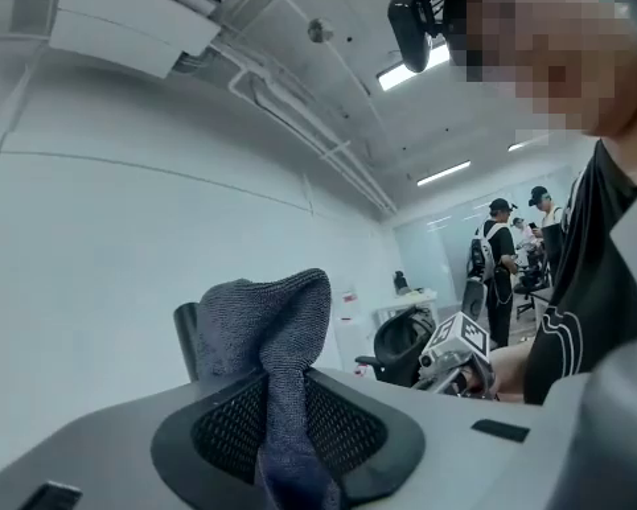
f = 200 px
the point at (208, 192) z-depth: 1.22m
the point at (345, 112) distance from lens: 2.97m
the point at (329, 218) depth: 2.74m
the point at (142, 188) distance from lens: 0.82m
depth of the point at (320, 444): 0.08m
